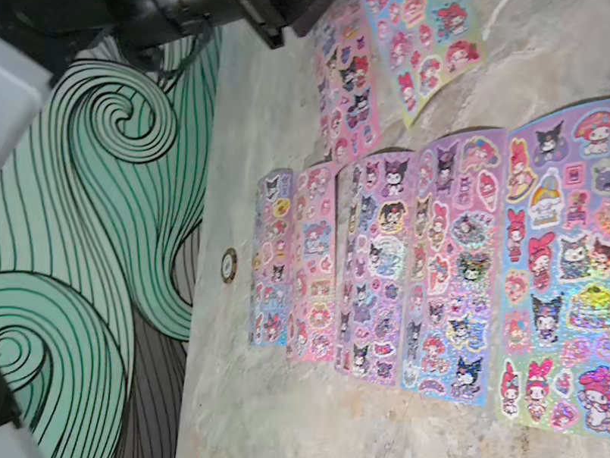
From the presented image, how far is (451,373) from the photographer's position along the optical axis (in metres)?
0.314

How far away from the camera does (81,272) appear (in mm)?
789

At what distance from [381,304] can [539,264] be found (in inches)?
5.73

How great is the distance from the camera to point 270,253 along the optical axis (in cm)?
56.5

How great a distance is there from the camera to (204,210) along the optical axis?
2.571ft

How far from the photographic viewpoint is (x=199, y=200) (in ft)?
2.794

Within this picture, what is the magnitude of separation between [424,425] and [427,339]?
0.184ft

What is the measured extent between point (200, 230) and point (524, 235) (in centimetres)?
62.8

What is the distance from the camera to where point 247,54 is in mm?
688

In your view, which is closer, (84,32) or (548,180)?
(548,180)

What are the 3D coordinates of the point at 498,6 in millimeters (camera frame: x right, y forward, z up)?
(122, 324, 132)

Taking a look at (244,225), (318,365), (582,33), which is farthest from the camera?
(244,225)

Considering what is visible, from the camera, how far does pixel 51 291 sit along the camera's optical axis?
0.777 m

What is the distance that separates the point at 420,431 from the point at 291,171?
29.1 cm

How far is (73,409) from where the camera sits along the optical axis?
78.1cm

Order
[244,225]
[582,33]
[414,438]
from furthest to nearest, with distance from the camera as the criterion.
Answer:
[244,225]
[414,438]
[582,33]

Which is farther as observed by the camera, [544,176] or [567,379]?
[544,176]

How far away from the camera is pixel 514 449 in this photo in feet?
0.870

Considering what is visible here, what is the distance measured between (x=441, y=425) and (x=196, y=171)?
615mm

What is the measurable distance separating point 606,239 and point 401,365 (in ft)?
0.578

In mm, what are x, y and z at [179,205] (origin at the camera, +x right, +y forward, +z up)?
(-166, 844, 26)

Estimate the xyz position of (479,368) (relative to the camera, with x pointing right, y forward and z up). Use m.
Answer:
(0.106, 0.295, -0.079)

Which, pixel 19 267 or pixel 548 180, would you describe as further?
pixel 19 267
